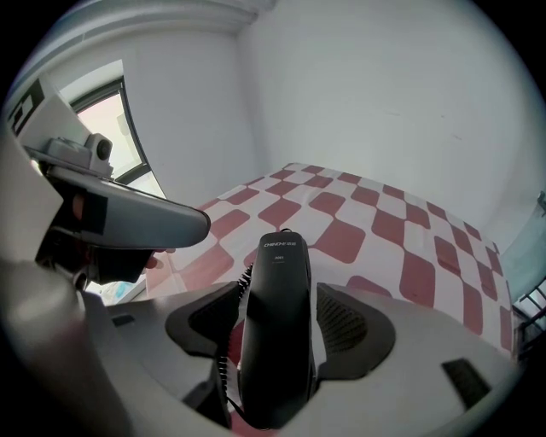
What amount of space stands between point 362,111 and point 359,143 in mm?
209

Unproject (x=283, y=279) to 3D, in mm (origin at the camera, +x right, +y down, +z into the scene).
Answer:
(8, 54, 109)

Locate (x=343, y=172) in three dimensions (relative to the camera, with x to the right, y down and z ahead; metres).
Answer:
(0.239, -0.160, 0.402)

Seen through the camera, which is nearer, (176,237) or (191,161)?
(176,237)

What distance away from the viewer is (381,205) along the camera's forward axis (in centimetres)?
24.8

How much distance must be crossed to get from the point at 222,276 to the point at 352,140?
1.006 metres

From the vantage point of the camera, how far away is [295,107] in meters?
0.812

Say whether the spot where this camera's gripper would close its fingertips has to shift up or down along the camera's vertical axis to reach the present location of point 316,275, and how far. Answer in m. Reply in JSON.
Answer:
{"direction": "down", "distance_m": 0.021}

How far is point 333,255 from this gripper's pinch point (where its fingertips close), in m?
0.117

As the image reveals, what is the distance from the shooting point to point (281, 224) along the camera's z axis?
240 mm

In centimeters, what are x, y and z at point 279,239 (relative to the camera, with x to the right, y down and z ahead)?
(0.5, 2.1, 13.3)

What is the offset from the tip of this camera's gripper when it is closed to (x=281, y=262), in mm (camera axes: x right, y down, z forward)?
(14, -12, 12)

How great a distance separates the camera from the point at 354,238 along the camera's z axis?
192 mm

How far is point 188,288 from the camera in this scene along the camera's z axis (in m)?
0.158

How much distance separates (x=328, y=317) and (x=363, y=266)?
0.371 feet

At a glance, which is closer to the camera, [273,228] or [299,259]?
[299,259]

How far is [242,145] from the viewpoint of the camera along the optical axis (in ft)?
4.107

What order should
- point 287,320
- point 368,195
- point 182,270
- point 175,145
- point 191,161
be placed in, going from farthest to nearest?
point 191,161 > point 175,145 > point 368,195 > point 182,270 > point 287,320

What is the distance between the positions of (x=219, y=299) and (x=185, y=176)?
1228 millimetres

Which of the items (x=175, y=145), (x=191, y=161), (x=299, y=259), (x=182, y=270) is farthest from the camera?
(x=191, y=161)

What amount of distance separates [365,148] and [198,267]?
1022mm

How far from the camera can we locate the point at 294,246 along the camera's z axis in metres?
0.127

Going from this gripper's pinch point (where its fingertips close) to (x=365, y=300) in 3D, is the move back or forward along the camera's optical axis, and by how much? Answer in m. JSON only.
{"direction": "back", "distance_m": 0.046}

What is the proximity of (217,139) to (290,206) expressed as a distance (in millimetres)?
1187

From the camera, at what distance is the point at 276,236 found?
135 mm

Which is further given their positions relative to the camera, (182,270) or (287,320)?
(182,270)

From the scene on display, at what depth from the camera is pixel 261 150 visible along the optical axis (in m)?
1.328
